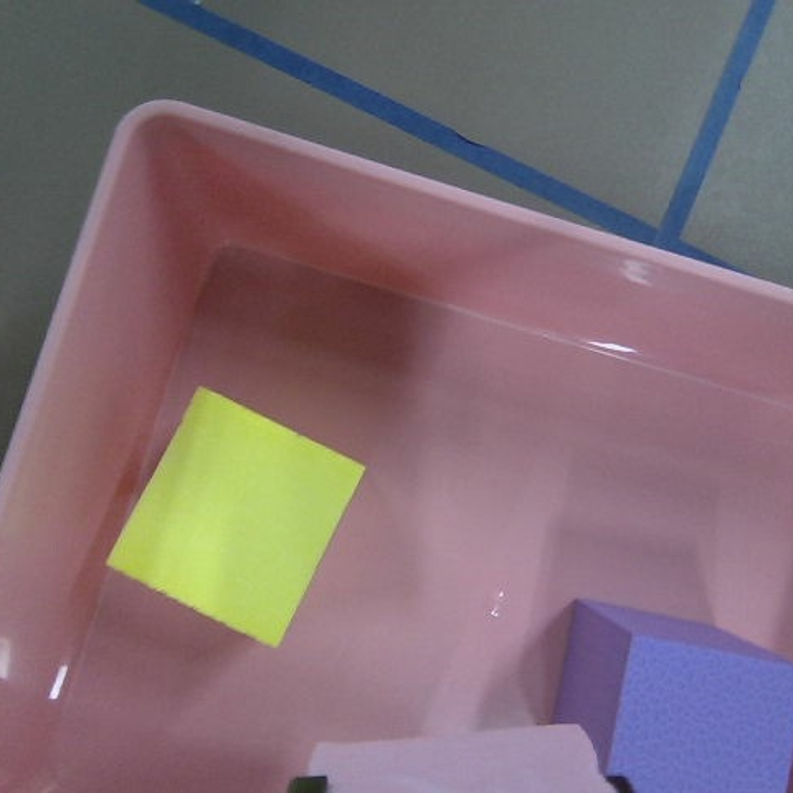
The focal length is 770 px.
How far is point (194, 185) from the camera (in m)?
0.259
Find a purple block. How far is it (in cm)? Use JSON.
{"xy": [689, 709], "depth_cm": 25.5}
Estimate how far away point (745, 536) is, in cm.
32.1
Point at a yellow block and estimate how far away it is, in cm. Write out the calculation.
Location: (230, 527)
Endpoints: (190, 607), (280, 426)
Span in pixels = sqrt((280 - 190)^2 + (607 - 426)^2) = 202 px
Real span ≈ 6.5 cm
Depth = focal length * real span / span in pixels = 770 * 6.5 / 202 = 24.8 cm
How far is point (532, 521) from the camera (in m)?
0.315
